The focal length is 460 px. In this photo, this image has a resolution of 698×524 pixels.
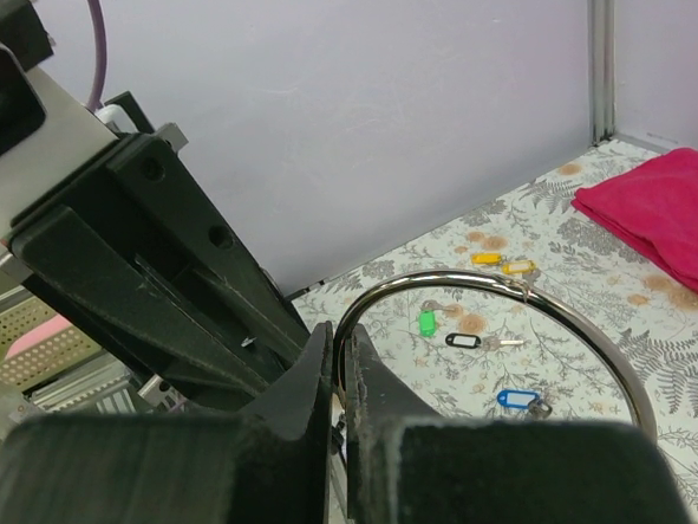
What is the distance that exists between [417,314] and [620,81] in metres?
0.59

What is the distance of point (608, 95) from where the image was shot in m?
0.89

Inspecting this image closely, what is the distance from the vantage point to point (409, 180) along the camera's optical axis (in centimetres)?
86.7

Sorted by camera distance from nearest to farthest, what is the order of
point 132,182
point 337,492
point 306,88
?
point 337,492, point 132,182, point 306,88

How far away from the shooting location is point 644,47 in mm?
781

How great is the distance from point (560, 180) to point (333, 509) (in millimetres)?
866

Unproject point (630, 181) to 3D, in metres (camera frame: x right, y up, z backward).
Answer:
(0.447, 0.128, -0.736)

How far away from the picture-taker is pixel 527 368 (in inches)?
22.10

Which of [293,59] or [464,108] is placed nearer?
[293,59]

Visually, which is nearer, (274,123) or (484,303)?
(484,303)

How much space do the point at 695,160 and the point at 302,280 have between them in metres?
0.68

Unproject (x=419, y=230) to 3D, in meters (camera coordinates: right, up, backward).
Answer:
(0.142, 0.063, -0.930)

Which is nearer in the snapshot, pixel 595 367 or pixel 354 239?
pixel 595 367

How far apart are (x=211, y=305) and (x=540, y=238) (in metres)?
0.66

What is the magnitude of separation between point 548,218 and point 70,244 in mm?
755

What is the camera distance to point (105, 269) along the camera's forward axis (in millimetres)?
151

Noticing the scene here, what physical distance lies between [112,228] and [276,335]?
0.230 feet

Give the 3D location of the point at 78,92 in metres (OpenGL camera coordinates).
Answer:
(-0.369, 0.231, -0.627)

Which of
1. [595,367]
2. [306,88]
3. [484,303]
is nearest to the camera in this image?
[595,367]

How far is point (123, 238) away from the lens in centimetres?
16.6

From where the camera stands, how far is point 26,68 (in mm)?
144

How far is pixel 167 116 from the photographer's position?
68.7 centimetres

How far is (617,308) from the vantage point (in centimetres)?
58.6
